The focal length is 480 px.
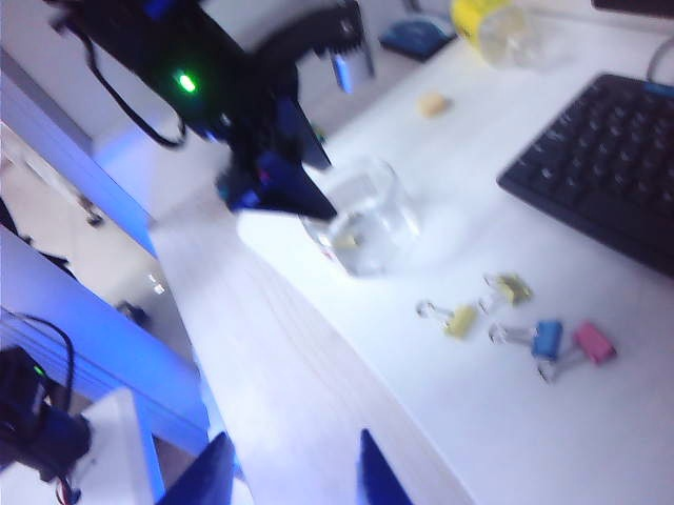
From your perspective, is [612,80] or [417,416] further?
[612,80]

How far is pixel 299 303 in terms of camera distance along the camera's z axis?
1.821 ft

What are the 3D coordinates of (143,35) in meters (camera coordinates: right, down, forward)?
(-0.109, -0.118, 0.263)

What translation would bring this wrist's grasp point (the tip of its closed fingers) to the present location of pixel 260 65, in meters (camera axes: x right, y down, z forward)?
(-0.041, -0.148, 0.193)

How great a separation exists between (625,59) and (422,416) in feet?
1.358

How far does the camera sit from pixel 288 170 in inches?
12.12

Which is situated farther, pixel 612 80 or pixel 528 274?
pixel 612 80

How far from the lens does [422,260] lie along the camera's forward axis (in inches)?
17.26

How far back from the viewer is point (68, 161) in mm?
706

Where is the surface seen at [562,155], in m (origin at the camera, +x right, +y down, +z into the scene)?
(0.187, -0.082, 0.410)

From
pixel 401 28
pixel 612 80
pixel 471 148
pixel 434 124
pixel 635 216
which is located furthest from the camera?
pixel 401 28

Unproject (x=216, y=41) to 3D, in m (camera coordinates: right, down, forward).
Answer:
(-0.073, -0.121, 0.279)

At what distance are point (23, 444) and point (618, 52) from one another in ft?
2.352

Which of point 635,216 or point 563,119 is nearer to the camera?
point 635,216

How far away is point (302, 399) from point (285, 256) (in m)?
0.153

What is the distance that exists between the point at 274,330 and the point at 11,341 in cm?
42.2

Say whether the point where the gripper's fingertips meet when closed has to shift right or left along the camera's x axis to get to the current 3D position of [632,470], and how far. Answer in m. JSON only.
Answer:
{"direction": "right", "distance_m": 0.173}

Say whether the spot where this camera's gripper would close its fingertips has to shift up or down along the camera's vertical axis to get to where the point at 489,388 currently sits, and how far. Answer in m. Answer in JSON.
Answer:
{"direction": "down", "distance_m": 0.060}

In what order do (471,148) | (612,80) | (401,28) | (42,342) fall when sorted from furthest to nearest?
(401,28) → (42,342) → (471,148) → (612,80)

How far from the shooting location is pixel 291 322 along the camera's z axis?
0.543m

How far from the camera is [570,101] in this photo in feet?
1.446

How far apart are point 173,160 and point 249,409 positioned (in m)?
0.456

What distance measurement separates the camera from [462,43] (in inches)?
25.45

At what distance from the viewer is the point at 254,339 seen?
0.552 metres

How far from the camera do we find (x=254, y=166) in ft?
0.910

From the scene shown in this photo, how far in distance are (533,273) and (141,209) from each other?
2.111 feet

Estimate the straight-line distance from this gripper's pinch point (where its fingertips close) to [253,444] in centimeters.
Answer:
40.5
